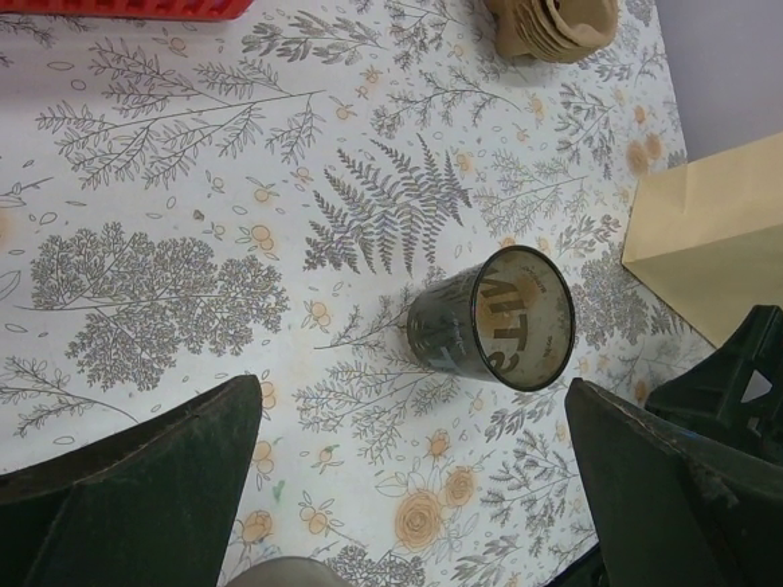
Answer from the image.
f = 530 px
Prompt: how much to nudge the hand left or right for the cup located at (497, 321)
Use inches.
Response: Right 2.3 inches.

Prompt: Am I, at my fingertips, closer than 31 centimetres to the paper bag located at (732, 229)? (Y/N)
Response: N.

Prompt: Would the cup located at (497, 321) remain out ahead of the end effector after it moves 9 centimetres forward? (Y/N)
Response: Y.

